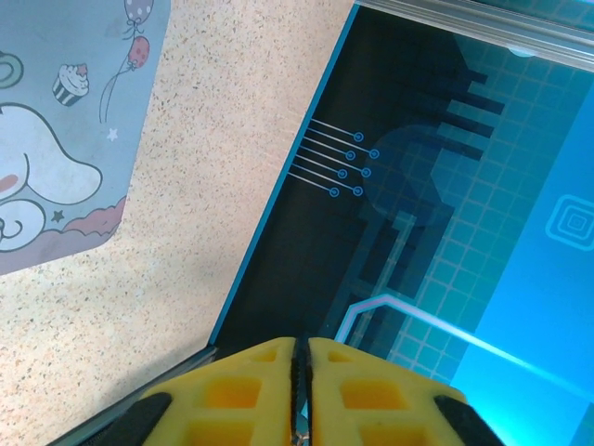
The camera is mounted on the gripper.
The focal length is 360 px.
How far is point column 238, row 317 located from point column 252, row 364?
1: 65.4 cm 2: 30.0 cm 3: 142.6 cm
1
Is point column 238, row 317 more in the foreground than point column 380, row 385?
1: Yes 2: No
2
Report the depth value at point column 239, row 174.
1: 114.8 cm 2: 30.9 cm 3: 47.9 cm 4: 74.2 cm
3
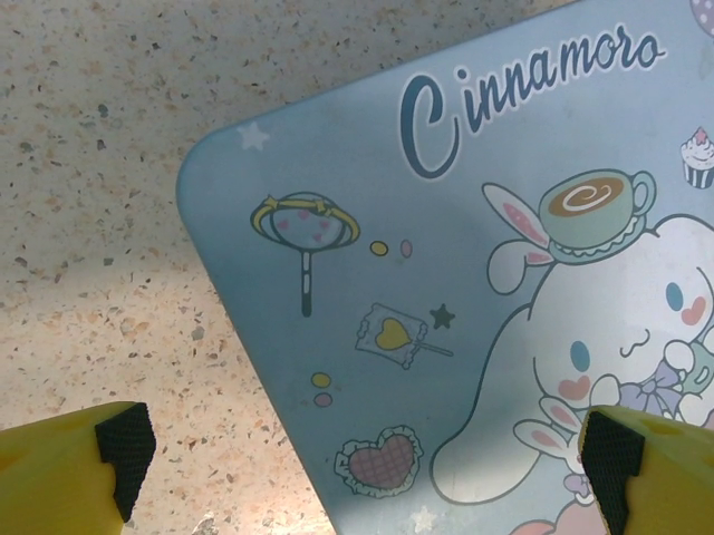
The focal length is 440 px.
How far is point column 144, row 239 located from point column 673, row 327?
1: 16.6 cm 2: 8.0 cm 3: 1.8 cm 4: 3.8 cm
1
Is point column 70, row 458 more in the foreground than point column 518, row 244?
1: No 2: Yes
2
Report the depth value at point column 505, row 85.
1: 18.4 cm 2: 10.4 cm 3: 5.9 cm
2
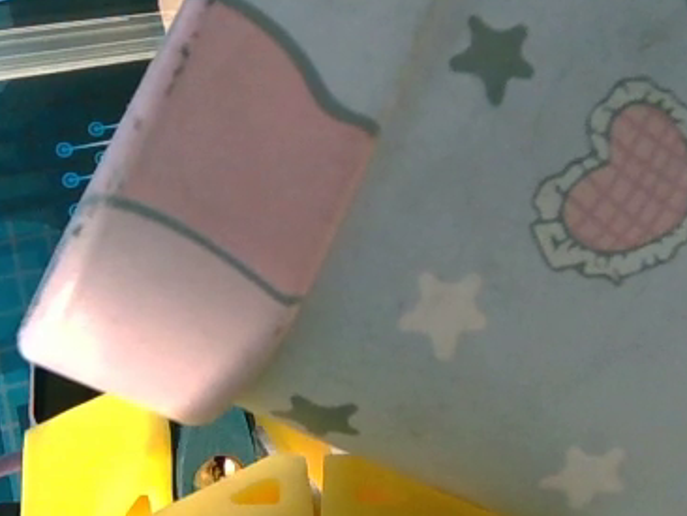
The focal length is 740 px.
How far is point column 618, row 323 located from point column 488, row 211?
1.6 cm.
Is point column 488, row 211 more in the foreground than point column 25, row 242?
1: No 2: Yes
2
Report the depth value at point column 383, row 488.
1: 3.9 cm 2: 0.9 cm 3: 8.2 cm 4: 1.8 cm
3
